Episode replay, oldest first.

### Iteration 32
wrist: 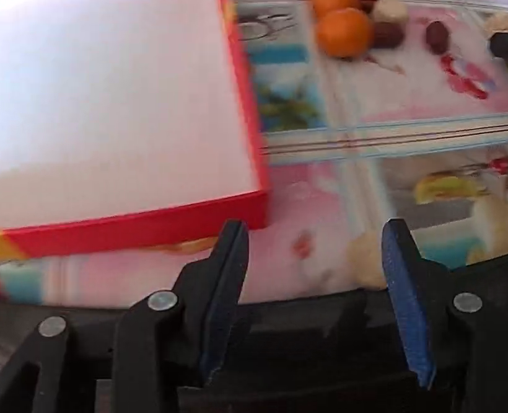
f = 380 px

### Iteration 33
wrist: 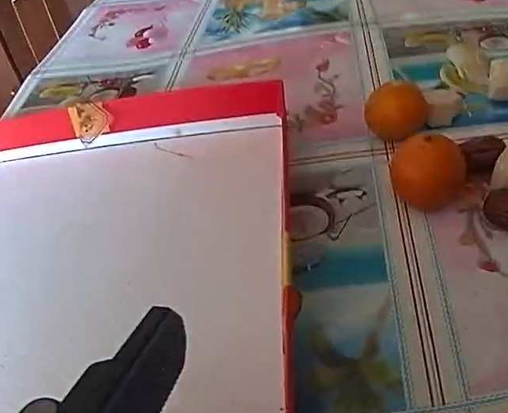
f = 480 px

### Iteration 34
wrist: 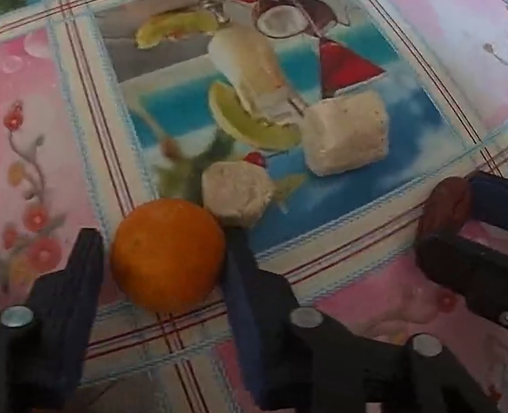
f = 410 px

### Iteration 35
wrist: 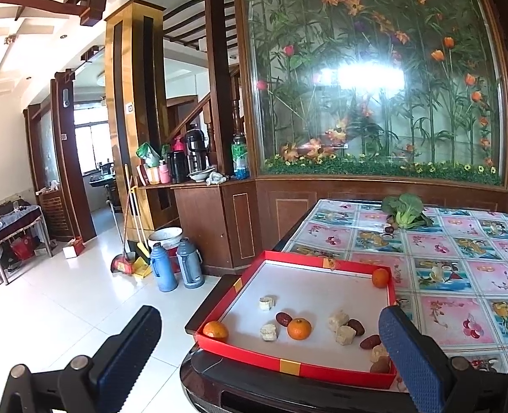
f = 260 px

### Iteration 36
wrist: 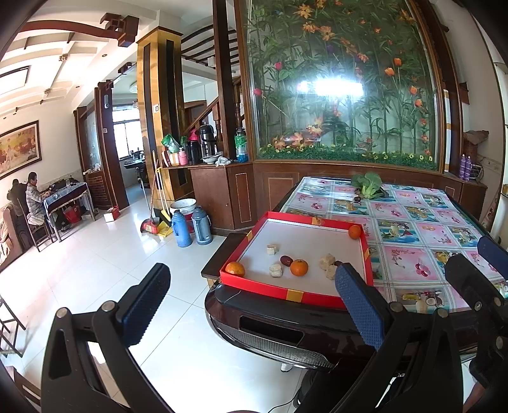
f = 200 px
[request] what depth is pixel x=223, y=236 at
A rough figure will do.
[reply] 1.99 metres
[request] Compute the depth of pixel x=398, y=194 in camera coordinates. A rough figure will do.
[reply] 0.67 metres
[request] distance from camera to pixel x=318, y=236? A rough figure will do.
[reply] 0.46 metres
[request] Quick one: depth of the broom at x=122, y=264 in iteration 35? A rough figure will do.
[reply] 2.13 metres
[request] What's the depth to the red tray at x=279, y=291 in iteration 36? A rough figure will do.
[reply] 0.29 metres
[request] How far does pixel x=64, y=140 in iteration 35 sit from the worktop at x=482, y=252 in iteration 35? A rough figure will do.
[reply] 4.06 metres
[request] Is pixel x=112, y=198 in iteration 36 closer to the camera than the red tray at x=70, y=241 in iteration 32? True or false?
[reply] false
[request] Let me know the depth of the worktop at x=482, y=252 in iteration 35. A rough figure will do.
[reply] 0.46 metres
